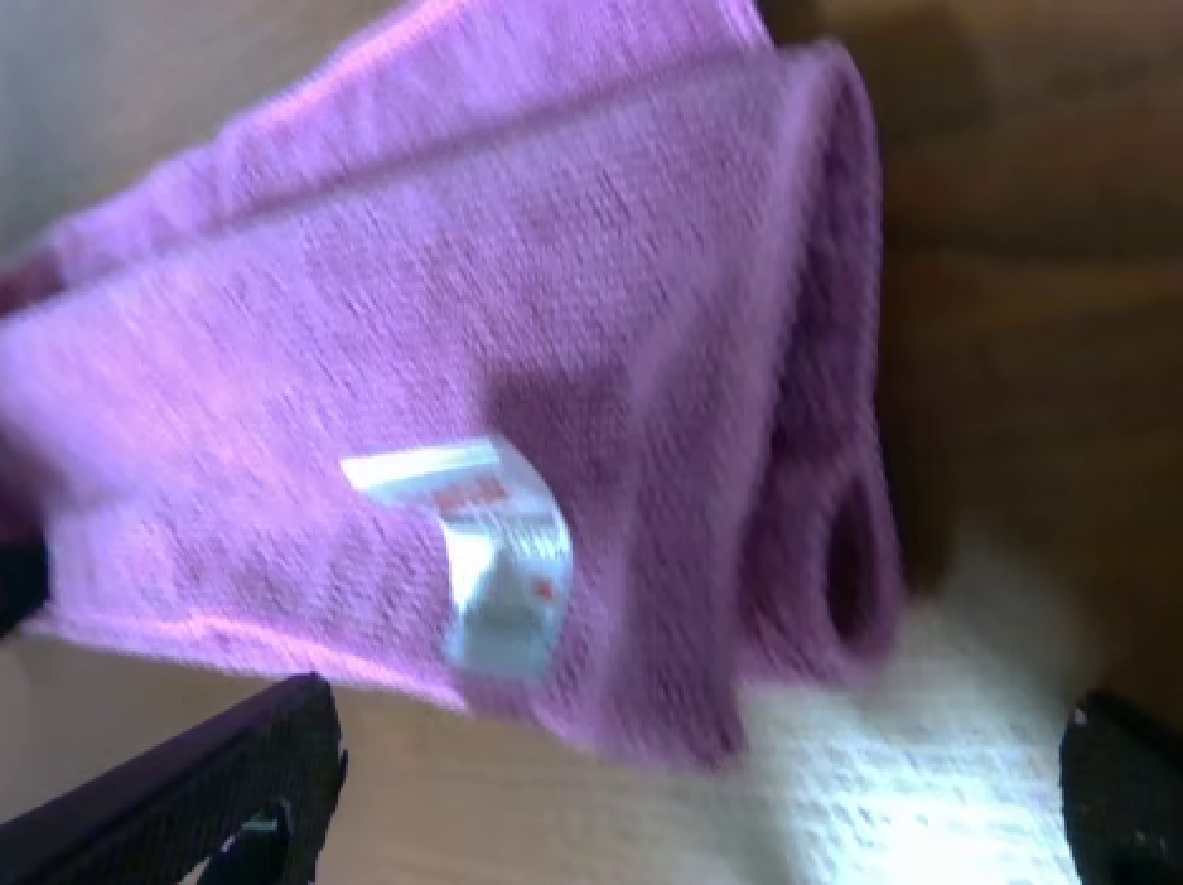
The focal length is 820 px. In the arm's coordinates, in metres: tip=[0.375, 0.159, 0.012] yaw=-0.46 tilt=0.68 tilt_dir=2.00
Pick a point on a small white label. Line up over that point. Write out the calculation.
Small white label: at (513, 495)
Where the gripper would land: (797, 689)
Error right in the image ≈ -0.026 m
Error up in the image ≈ 0.028 m
Image right, in the arm's axes = (cos(yaw), sin(yaw)) = (cos(-0.46), sin(-0.46)) = (0.896, -0.444)
Image up, in the arm's axes = (-sin(yaw), cos(yaw)) = (0.444, 0.896)
Move = error right * image right + error up * image up = -0.026 * (0.896, -0.444) + 0.028 * (0.444, 0.896) = (-0.011, 0.037) m
Goal = tip + move = (0.375, 0.159) + (-0.011, 0.037) = (0.364, 0.196) m
Length of the move = sqrt((-0.011)^2 + 0.037^2) = 0.039 m
Lined up before moving (within 0.02 m)? 0.039 >= 0.02, so no
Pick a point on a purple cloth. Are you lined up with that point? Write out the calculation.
Purple cloth: at (523, 238)
Where the gripper would land: (797, 689)
Error right in the image ≈ -0.027 m
Error up in the image ≈ 0.061 m
Image right, in the arm's axes = (cos(yaw), sin(yaw)) = (cos(-0.46), sin(-0.46)) = (0.896, -0.444)
Image up, in the arm's axes = (-sin(yaw), cos(yaw)) = (0.444, 0.896)
Move = error right * image right + error up * image up = -0.027 * (0.896, -0.444) + 0.061 * (0.444, 0.896) = (0.003, 0.067) m
Goal = tip + move = (0.375, 0.159) + (0.003, 0.067) = (0.378, 0.226) m
Length of the move = sqrt(0.003^2 + 0.067^2) = 0.067 m
Lined up (within 0.02 m)? 0.067 >= 0.02, so no
